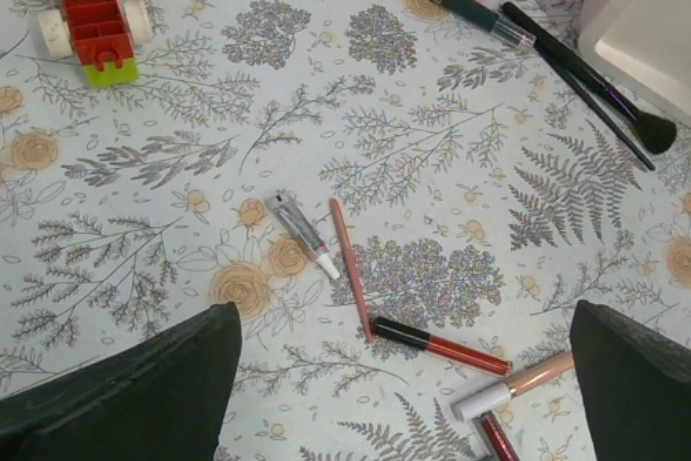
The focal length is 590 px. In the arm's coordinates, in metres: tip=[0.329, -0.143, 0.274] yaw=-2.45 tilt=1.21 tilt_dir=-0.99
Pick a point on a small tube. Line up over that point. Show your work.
Small tube: pixel (282, 205)
Spot straight below the gripper: (297, 391)
Offset right in the image ≈ -0.019 m
Offset up in the image ≈ 0.124 m
Image right, in the arm's axes = (cos(yaw), sin(yaw)) = (cos(-2.45), sin(-2.45)) = (-0.770, -0.638)
Image up, in the arm's axes = (-sin(yaw), cos(yaw)) = (0.638, -0.770)
Move = offset right × image right + offset up × image up = -0.019 × (-0.770, -0.638) + 0.124 × (0.638, -0.770) = (0.094, -0.083) m
Goal = tip + move = (0.329, -0.143) + (0.094, -0.083) = (0.423, -0.226) m
Distance to move = √(0.094² + (-0.083)²) = 0.125 m
Already lined up (within 0.02 m)? 0.125 ≥ 0.02, so no
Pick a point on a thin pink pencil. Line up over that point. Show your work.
Thin pink pencil: pixel (335, 205)
Spot straight below the gripper: (297, 391)
Offset right in the image ≈ 0.018 m
Offset up in the image ≈ 0.131 m
Image right, in the arm's axes = (cos(yaw), sin(yaw)) = (cos(-2.45), sin(-2.45)) = (-0.770, -0.638)
Image up, in the arm's axes = (-sin(yaw), cos(yaw)) = (0.638, -0.770)
Move = offset right × image right + offset up × image up = 0.018 × (-0.770, -0.638) + 0.131 × (0.638, -0.770) = (0.070, -0.112) m
Goal = tip + move = (0.329, -0.143) + (0.070, -0.112) = (0.399, -0.255) m
Distance to move = √(0.070² + (-0.112)²) = 0.132 m
Already lined up (within 0.02 m)? 0.132 ≥ 0.02, so no
